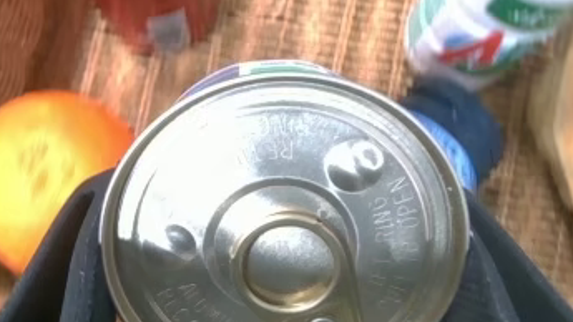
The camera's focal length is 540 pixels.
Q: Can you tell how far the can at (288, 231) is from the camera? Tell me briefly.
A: The range from the camera to the can at (288, 231) is 9.2 cm.
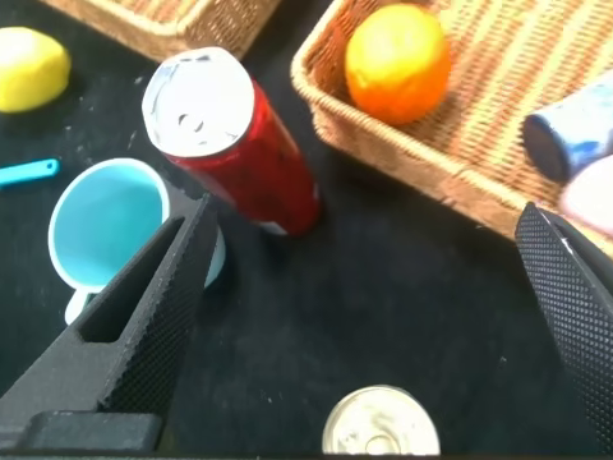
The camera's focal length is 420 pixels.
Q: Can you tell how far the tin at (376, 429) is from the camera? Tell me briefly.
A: The range from the camera to the tin at (376, 429) is 23.4 cm.
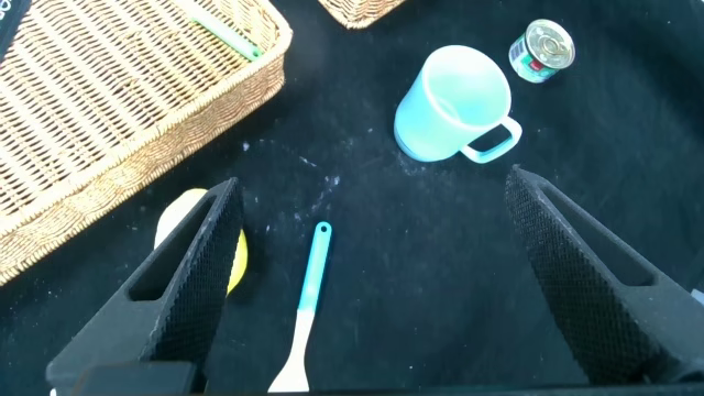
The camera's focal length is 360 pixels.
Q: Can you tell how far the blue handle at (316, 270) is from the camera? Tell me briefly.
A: The range from the camera to the blue handle at (316, 270) is 30.4 cm.
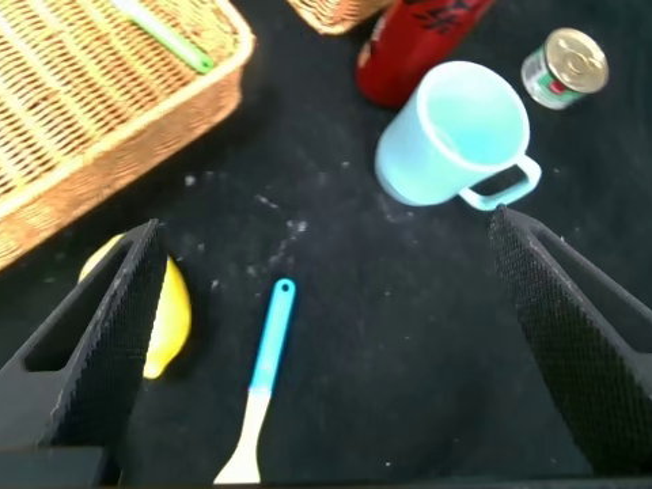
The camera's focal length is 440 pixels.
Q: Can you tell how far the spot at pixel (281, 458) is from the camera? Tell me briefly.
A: The range from the camera to the spot at pixel (281, 458) is 29.3 cm.
